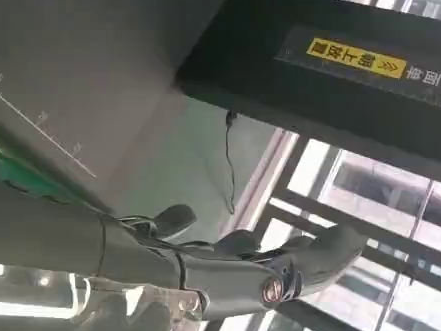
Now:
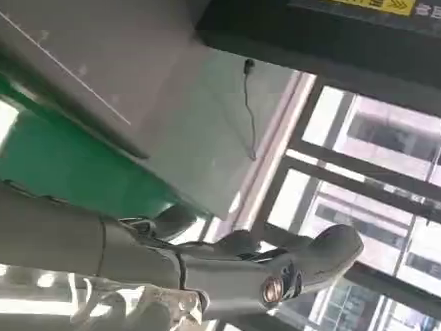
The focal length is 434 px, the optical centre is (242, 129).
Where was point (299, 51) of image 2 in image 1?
[283, 108]
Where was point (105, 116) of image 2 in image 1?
[66, 166]
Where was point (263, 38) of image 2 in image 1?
[245, 91]
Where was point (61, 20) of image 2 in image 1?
[21, 61]
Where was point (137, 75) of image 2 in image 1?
[106, 123]
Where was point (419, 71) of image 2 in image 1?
[409, 138]
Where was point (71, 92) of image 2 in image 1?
[27, 140]
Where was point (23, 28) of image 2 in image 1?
out of view
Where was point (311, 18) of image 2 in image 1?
[297, 74]
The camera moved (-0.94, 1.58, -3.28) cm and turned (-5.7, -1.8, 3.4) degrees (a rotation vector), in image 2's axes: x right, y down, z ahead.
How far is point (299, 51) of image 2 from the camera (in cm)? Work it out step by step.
Same point in image 1: (283, 108)
Lens distortion: small
Corrected for the turn = (283, 108) rotated by (5.7, 1.8, -3.4) degrees = (295, 61)
Disparity in y = 61 - 51 = 10 px
Pixels from centre = 61 - 129 = -68 px
Depth = (focal length * move down - pixels from centre * move ahead) / disparity = (434 * 1.58 - (-68) * (-3.28)) / 10 = (685.72 - 223.04) / 10 = 462.68 / 10 = 46.3 cm
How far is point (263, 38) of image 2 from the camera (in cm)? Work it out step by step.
Same point in image 1: (245, 91)
Lens distortion: small
Corrected for the turn = (245, 91) rotated by (5.7, 1.8, -3.4) degrees = (255, 46)
Disparity in x = 255 - 263 = -8 px, too small to triangulate
Depth: about 47.5 cm
